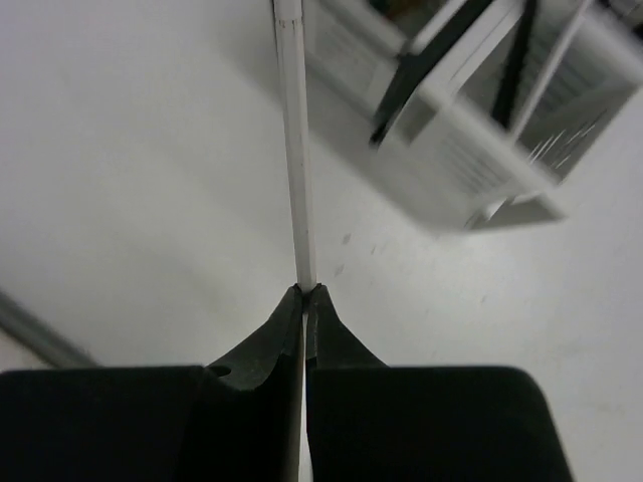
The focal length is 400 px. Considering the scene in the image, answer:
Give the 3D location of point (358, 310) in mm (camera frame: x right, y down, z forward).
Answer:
(29, 56, 333)

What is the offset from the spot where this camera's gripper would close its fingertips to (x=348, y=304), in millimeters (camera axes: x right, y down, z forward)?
(26, 32, 184)

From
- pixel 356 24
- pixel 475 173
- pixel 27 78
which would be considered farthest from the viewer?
pixel 27 78

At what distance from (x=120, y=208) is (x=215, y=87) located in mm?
128

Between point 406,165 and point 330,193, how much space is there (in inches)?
2.72

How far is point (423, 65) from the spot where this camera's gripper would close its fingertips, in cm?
14.0

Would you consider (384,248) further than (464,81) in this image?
Yes

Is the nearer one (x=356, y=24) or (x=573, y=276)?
(x=356, y=24)

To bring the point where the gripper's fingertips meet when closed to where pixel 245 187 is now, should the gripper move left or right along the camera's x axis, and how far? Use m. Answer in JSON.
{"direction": "left", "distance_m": 0.060}

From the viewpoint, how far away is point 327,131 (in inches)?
13.17

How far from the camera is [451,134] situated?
223 mm

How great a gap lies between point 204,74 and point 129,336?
22.7cm

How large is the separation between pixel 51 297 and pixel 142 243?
0.284ft

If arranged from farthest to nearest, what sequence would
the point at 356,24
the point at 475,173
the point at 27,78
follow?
the point at 27,78
the point at 475,173
the point at 356,24

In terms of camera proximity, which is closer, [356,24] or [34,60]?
[356,24]

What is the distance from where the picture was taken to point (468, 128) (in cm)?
20.8

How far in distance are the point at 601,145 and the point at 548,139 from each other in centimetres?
7.6

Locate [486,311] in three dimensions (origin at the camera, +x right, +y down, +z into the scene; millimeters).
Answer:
(140, 58, 338)

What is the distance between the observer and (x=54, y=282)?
0.324 meters

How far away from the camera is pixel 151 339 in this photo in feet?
1.070

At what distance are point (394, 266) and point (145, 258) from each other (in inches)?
8.16

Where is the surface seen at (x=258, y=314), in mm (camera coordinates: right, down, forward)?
(-54, 59, 330)

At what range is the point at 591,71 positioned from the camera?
8.87 inches

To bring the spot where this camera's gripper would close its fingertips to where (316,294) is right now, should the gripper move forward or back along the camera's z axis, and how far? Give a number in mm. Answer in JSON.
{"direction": "back", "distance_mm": 19}

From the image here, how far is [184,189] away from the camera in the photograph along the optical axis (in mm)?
329

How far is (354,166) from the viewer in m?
0.335

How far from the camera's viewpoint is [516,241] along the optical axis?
34.0cm
